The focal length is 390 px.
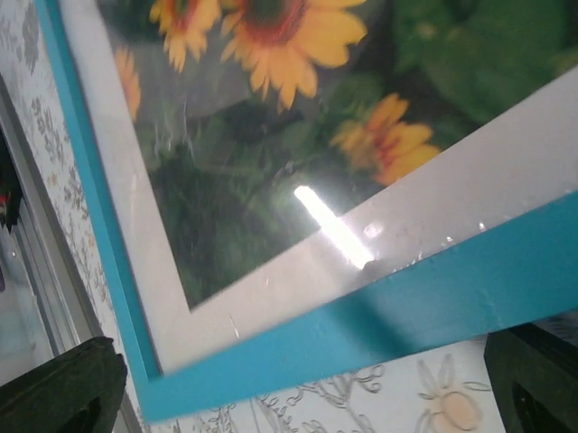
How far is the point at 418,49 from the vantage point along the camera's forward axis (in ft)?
0.347

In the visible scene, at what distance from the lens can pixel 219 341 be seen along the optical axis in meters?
0.183

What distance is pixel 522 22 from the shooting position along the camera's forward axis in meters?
0.088

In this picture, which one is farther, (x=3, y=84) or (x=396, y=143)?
(x=3, y=84)

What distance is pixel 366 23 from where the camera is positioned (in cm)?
11.7

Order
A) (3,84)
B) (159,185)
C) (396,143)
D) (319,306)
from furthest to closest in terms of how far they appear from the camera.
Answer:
(3,84)
(159,185)
(319,306)
(396,143)

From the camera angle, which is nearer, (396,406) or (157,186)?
(396,406)

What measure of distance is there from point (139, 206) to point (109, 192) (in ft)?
0.141

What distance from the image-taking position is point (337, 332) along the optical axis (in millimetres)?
130

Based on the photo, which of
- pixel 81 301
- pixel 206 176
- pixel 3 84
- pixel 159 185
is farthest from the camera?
pixel 3 84

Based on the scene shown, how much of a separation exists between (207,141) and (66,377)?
0.124 meters

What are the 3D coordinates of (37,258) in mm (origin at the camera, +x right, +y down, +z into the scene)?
(-254, 43, 396)

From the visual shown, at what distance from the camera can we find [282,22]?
5.54 inches

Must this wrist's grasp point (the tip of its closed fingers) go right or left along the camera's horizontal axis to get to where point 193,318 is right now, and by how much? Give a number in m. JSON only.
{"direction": "left", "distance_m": 0.053}

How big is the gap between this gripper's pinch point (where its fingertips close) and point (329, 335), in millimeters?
39

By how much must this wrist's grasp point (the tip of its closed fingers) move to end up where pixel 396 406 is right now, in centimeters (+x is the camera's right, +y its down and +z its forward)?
(2.9, 2.5, 2.5)

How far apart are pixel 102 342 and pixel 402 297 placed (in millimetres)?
79

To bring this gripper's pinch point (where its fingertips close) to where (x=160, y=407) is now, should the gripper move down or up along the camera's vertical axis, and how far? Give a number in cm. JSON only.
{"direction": "down", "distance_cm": 7.8}

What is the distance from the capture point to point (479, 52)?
0.095 metres

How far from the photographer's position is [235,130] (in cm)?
16.4

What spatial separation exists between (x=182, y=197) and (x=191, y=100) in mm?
47

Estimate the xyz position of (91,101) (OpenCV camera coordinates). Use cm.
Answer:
(-13.6, -8.0, 27.1)

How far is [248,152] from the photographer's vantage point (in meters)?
0.159

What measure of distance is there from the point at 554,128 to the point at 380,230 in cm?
5.2

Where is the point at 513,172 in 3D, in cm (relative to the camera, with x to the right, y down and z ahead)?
(5.4, -1.1, 9.1)

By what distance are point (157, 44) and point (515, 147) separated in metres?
0.182

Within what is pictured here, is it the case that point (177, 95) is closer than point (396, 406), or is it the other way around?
point (396, 406)
